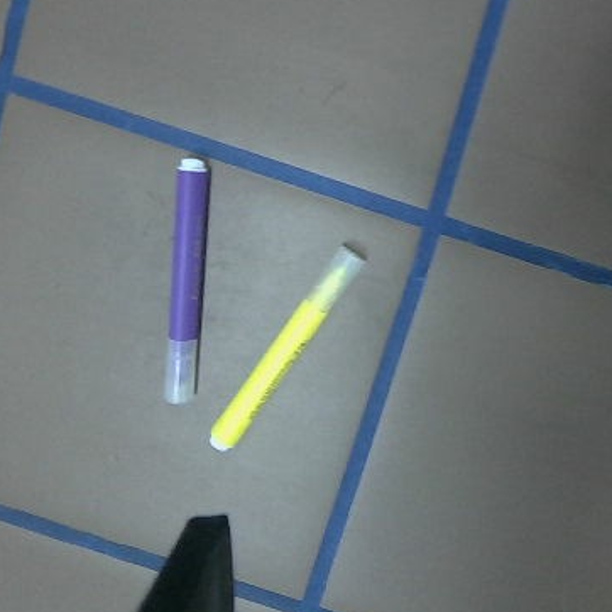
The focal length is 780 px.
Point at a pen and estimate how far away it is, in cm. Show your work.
Pixel: (311, 311)
Endpoints: (216, 446), (355, 252)
Apparent size = √((355 - 216)² + (446 - 252)²) = 239 px
Actual size ≈ 13.9 cm
Distance from the camera = focal length × actual size / apparent size = 780 × 13.9 / 239 = 45.4 cm
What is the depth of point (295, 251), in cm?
44.2
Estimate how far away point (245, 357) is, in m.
0.450
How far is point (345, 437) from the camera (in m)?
0.454
